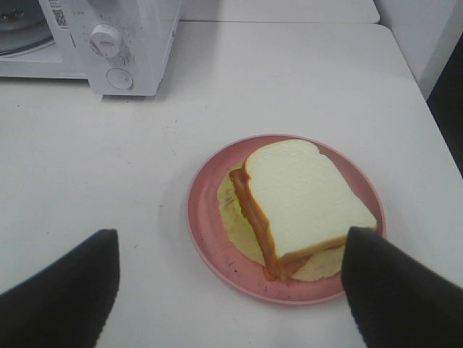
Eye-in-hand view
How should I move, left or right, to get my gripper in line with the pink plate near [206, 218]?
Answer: Left.
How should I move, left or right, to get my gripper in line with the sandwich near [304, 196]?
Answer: Right.
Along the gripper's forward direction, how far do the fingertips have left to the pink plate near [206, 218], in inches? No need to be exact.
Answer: 10 in.
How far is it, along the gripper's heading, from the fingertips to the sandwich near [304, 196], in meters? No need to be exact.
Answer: 0.23 m.
